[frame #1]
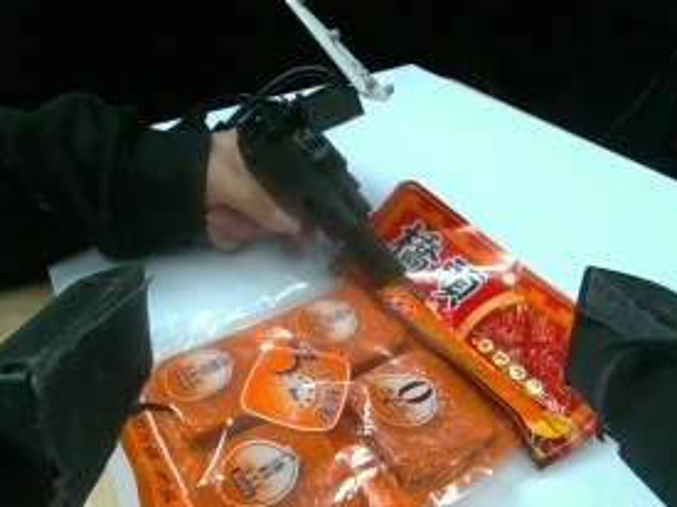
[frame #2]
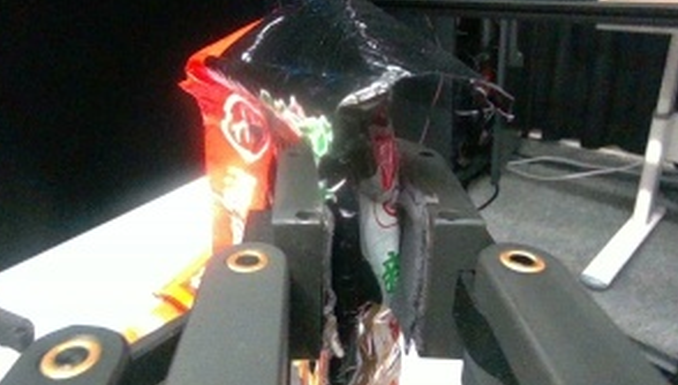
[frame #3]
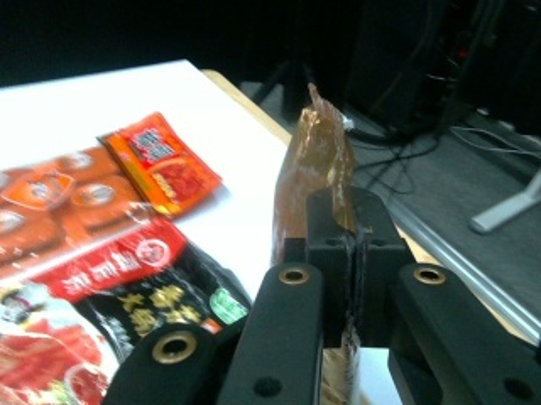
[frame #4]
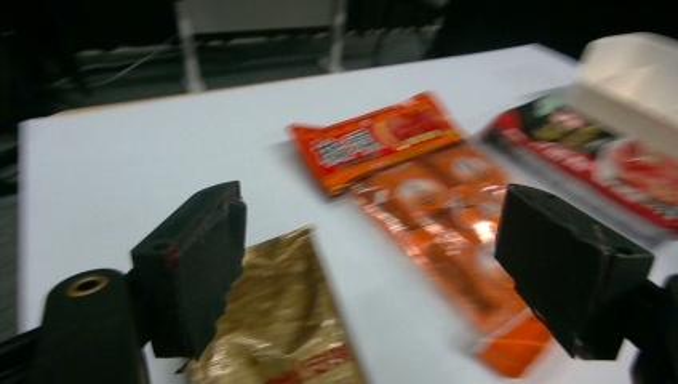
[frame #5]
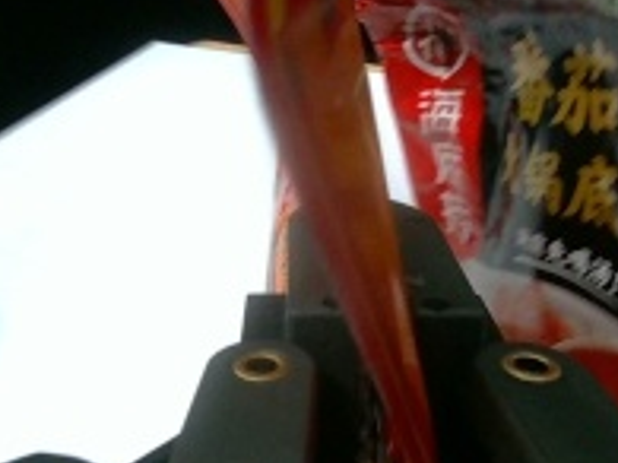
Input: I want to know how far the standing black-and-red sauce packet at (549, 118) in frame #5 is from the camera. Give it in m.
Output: ~0.183 metres
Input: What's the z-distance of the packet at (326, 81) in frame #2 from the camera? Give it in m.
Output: ~0.091 metres
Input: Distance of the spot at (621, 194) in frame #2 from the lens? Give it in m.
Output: ~1.843 metres
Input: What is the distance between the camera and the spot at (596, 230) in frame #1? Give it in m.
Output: ~0.426 metres
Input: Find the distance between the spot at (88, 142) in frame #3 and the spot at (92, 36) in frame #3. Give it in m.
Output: ~0.839 metres
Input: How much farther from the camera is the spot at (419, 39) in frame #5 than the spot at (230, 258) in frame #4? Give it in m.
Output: 0.146 metres
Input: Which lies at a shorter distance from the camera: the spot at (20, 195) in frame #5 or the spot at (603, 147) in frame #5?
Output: the spot at (603, 147) in frame #5
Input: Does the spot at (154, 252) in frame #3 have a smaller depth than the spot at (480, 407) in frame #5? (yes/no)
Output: no
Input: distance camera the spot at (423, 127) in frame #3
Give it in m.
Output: ~1.666 metres
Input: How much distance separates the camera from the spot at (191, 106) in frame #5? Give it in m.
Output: ~0.645 metres
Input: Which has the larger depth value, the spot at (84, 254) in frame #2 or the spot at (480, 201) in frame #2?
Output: the spot at (480, 201) in frame #2
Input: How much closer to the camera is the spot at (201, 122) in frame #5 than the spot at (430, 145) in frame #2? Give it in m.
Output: 1.150 metres
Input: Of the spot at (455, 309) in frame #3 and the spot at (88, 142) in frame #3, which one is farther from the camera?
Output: the spot at (88, 142) in frame #3
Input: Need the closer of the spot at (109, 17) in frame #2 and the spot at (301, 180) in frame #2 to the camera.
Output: the spot at (301, 180) in frame #2
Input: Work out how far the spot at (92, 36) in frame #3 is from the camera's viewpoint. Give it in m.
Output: ~1.158 metres
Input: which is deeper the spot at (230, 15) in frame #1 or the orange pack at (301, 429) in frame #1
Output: the spot at (230, 15) in frame #1
